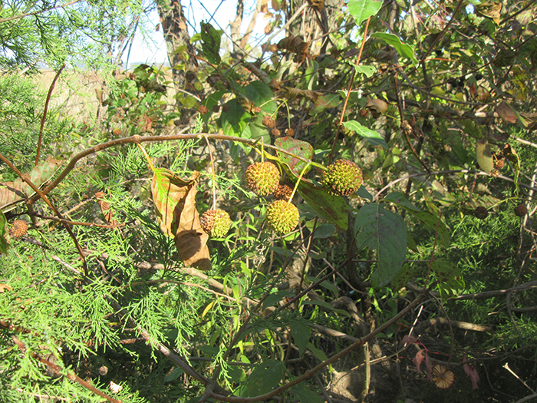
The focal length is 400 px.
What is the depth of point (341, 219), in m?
0.22
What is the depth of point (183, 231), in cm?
19.5
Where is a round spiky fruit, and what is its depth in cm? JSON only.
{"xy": [342, 177], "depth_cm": 21.2}
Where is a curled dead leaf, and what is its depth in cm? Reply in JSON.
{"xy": [181, 216], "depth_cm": 19.3}
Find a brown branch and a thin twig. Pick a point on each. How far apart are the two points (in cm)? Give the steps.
Brown branch: at (151, 140), depth ≈ 17.4 cm
Thin twig: at (45, 112), depth ≈ 18.6 cm
Difference across the image ≈ 5.4 cm
Depth difference = 18.6 - 17.4 = 1.2 cm
Straight-line distance = √(difference across the image² + depth difference²) = √(5.4² + 1.2²) = 5.5 cm
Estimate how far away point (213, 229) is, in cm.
22.4
